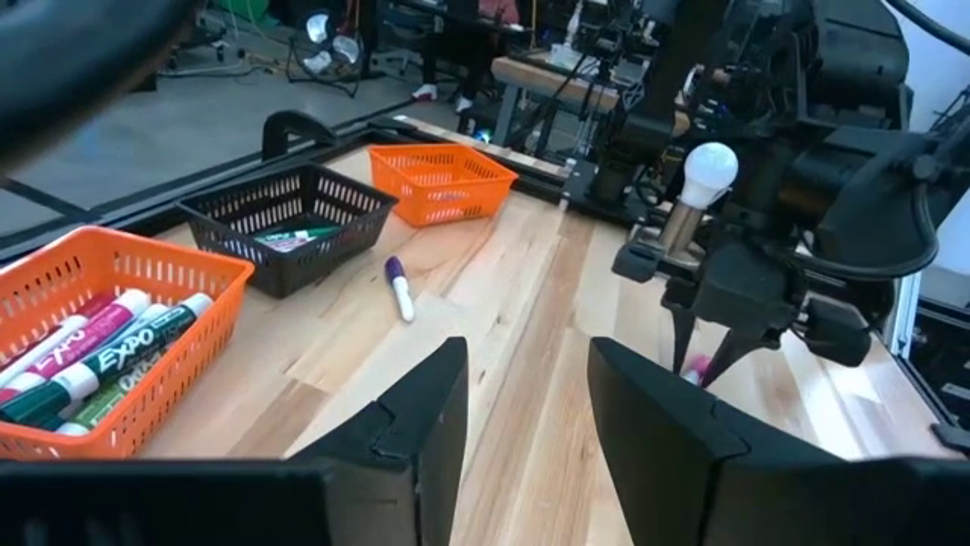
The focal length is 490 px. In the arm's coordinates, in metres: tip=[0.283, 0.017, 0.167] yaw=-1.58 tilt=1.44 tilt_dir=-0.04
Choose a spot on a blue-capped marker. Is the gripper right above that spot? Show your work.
Blue-capped marker: pixel (391, 267)
Spot straight below the gripper: below the picture
Offset right in the picture ≈ -0.071 m
Offset up in the picture ≈ 0.313 m
Picture right, in the arm's axes = (cos(yaw), sin(yaw)) = (cos(-1.58), sin(-1.58)) = (-0.009, -1.000)
Picture up, in the arm's axes = (-sin(yaw), cos(yaw)) = (1.000, -0.009)
Move = offset right × picture right + offset up × picture up = -0.071 × (-0.009, -1.000) + 0.313 × (1.000, -0.009) = (0.314, 0.068) m
Target = tip + move = (0.283, 0.017) + (0.314, 0.068) = (0.597, 0.085) m
Distance to move = √(0.314² + 0.068²) = 0.321 m
Lined up (within 0.02 m)? 0.321 ≥ 0.02, so no
